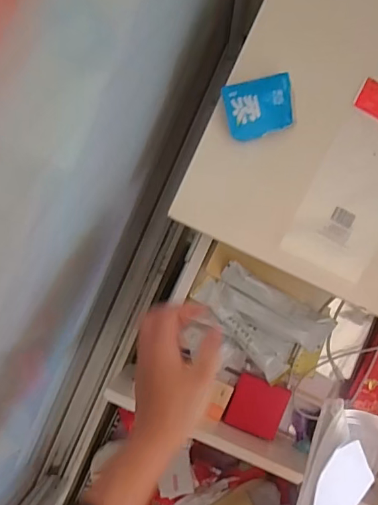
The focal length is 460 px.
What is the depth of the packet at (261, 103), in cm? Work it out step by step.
Edge pixels: (225, 116), (292, 101)
True size ≈ 7.4 cm
Size in the image = √((292 − 225)² + (116 − 101)²) = 69 px
Depth = focal length × true size ÷ size in the image = 460 × 7.4 ÷ 69 = 49.3 cm
